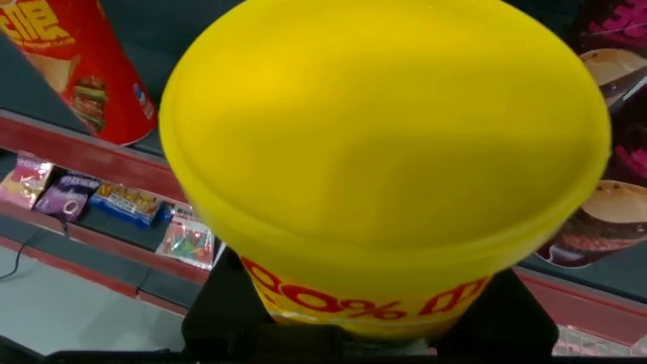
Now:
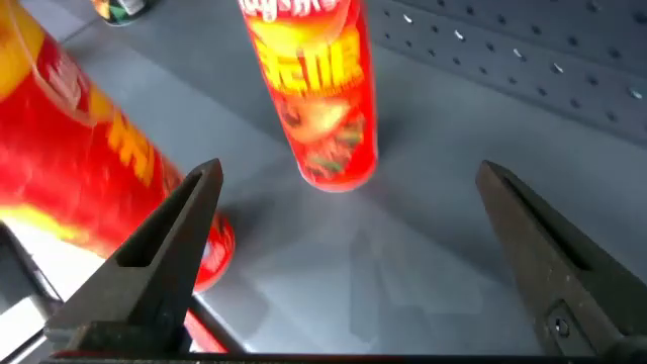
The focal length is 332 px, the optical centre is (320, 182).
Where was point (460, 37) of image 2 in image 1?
out of view
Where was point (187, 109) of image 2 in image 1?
hidden
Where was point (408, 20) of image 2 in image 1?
out of view
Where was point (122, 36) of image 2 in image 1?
out of view
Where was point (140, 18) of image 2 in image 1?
out of view
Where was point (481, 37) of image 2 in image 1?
out of view
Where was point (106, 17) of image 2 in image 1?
out of view
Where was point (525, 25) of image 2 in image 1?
out of view
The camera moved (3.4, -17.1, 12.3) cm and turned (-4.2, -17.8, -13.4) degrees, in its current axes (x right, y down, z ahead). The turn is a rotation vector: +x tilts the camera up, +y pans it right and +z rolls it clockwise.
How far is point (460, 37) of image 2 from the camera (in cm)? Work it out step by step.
Same point in image 1: out of view, so can't triangulate
Estimated depth ≈ 28.3 cm
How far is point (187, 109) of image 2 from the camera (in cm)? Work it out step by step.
Same point in image 1: hidden, so can't triangulate
Estimated depth ≈ 33.2 cm
